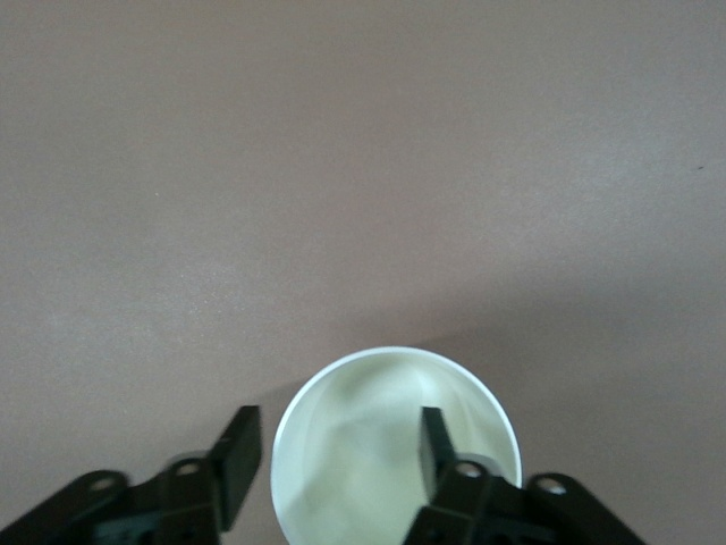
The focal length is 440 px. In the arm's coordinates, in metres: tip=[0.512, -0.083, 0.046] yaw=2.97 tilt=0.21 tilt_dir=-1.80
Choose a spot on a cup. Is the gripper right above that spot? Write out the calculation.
Cup: at (346, 479)
Where the gripper would land: (343, 424)
Offset right in the image ≈ 0.002 m
Offset up in the image ≈ -0.021 m
Image right, in the arm's axes = (cos(yaw), sin(yaw)) = (cos(2.97), sin(2.97)) = (-0.985, 0.171)
Image up, in the arm's axes = (-sin(yaw), cos(yaw)) = (-0.171, -0.985)
Move = offset right × image right + offset up × image up = 0.002 × (-0.985, 0.171) + (-0.021) × (-0.171, -0.985) = (0.002, 0.021) m
Goal = tip + move = (0.512, -0.083) + (0.002, 0.021) = (0.514, -0.062) m
Length of the move = √(0.002² + 0.021²) = 0.021 m
Lined up (within 0.02 m)? 0.021 ≥ 0.02, so no
